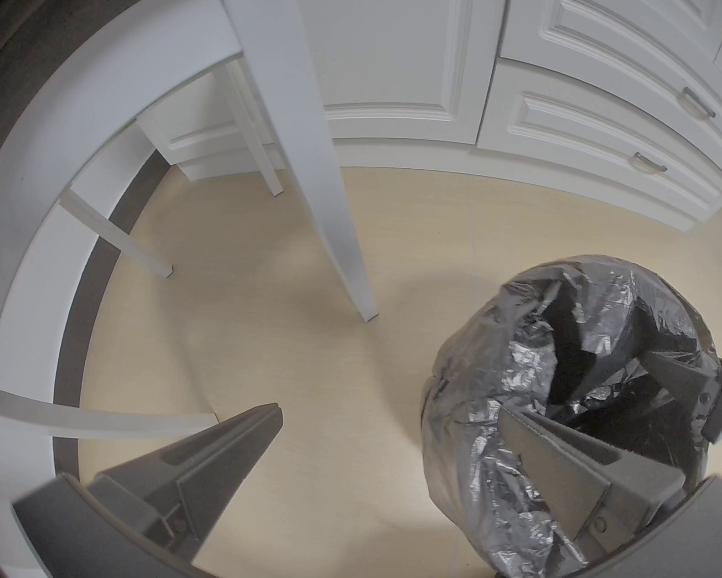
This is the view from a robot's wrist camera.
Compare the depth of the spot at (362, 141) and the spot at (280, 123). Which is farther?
The spot at (362, 141).
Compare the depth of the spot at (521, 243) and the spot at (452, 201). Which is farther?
The spot at (452, 201).
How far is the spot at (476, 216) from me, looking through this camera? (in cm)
42.2 centimetres.
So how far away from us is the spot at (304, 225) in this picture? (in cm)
47.1 centimetres.
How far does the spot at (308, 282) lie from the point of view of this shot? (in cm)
41.8 centimetres.
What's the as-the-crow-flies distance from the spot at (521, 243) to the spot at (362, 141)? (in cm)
38.0 centimetres.
